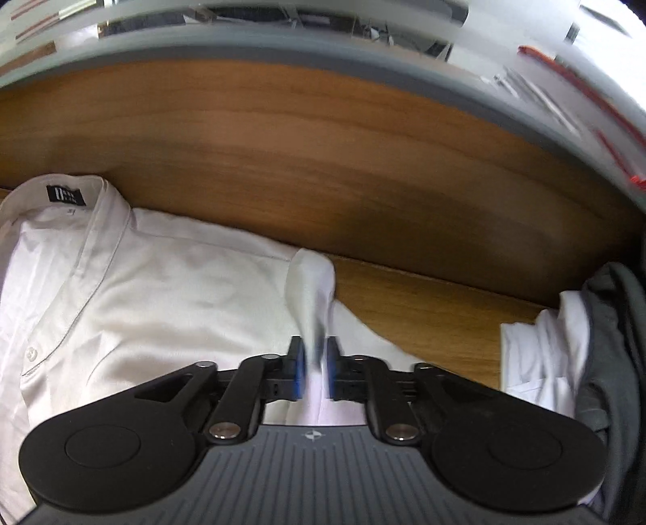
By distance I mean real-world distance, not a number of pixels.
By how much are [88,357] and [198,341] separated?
0.252 feet

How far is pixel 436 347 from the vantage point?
6.69 inches

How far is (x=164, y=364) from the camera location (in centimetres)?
15.0

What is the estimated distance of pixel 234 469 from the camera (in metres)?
0.044

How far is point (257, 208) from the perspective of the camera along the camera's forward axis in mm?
183

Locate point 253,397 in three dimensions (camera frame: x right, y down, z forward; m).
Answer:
(-0.018, 0.031, 0.069)

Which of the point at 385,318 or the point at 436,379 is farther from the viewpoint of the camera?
the point at 385,318

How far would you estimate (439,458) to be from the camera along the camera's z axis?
47 millimetres

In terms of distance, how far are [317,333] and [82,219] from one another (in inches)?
8.31

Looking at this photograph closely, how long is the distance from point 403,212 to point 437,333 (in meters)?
0.077

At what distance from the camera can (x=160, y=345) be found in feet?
0.507

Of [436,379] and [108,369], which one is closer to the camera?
[436,379]

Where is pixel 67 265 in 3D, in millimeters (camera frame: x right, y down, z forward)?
(-190, -7, 160)

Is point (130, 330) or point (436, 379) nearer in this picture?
point (436, 379)

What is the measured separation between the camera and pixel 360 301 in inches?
7.11

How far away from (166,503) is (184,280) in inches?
6.48

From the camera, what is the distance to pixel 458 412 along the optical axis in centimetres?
6.0

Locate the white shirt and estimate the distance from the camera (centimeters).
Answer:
(169, 290), 17.5 centimeters
